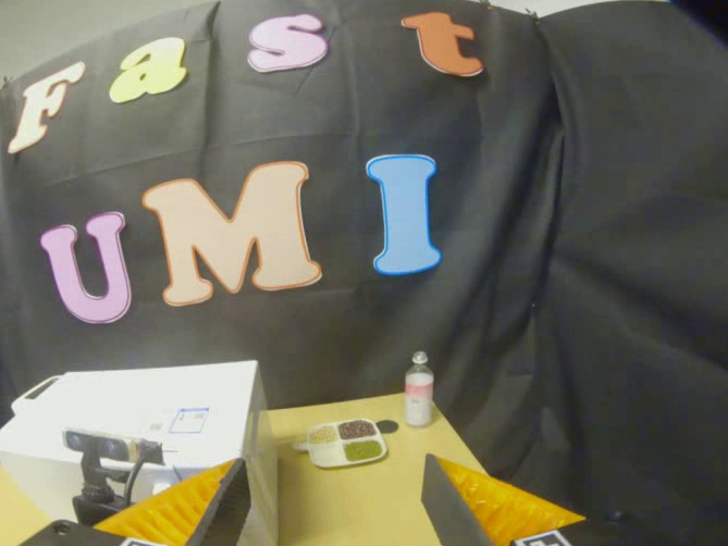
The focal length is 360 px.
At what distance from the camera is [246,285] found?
694 millimetres

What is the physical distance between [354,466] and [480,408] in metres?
0.449

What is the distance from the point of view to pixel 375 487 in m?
0.483

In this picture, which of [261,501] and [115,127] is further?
[115,127]

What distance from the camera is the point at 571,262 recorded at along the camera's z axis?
27.25 inches

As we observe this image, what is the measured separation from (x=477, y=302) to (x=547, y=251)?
0.227m

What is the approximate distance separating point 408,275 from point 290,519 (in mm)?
590

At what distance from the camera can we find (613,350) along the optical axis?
582 mm

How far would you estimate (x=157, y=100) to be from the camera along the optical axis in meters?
0.597

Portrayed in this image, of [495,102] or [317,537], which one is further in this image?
[495,102]

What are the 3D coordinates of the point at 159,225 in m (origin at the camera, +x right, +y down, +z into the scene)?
(-0.429, -0.129, 0.642)

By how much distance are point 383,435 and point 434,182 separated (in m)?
0.614

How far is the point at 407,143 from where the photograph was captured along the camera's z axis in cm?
69.6

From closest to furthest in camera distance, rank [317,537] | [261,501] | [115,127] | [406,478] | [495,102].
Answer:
[261,501] → [317,537] → [406,478] → [115,127] → [495,102]

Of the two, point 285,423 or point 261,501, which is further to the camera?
point 285,423

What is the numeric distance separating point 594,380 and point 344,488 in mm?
598

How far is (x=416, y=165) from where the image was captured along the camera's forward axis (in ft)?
2.309

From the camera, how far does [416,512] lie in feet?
1.361

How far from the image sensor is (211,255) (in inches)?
26.42

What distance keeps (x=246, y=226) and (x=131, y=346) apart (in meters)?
0.429

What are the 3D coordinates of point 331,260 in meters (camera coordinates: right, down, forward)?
(-0.067, -0.030, 0.716)

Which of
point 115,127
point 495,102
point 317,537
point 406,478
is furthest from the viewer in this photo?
point 495,102

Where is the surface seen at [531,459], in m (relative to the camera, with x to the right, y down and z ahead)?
(0.514, 0.592, 0.791)
